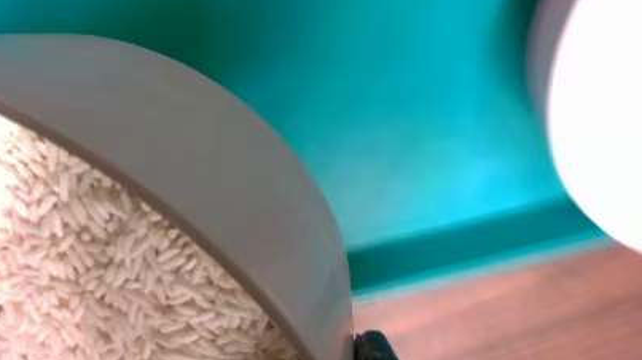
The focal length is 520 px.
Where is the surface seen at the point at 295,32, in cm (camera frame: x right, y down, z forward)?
(-0.8, -4.9, 17.0)

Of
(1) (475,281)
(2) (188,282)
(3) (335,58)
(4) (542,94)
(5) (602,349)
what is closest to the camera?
(2) (188,282)

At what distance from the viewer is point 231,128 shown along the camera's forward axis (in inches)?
3.66

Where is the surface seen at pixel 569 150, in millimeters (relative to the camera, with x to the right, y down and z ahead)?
(69, -8, 139)

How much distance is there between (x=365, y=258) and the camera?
209 mm

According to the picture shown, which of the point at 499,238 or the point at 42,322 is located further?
the point at 499,238

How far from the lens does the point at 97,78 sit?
8.0cm

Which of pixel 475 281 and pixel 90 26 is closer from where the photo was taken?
pixel 90 26

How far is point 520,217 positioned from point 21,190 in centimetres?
16.9

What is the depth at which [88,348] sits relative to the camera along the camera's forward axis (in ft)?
0.395

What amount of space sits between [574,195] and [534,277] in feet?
0.295

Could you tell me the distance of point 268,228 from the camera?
0.078m

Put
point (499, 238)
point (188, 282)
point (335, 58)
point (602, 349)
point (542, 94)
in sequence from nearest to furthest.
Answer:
point (188, 282) → point (542, 94) → point (335, 58) → point (499, 238) → point (602, 349)

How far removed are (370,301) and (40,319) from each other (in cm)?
14.0

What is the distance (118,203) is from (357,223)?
0.113m

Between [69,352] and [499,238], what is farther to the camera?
[499,238]

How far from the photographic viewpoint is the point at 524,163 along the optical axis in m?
0.194

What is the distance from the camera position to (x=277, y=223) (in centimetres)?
8.2

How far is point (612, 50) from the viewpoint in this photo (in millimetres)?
128

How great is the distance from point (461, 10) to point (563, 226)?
0.093m

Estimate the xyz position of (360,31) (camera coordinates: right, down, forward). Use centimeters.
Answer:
(1.3, -4.9, 17.0)

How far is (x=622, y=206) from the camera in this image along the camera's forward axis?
0.489 ft

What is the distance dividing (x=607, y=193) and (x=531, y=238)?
5.4 centimetres
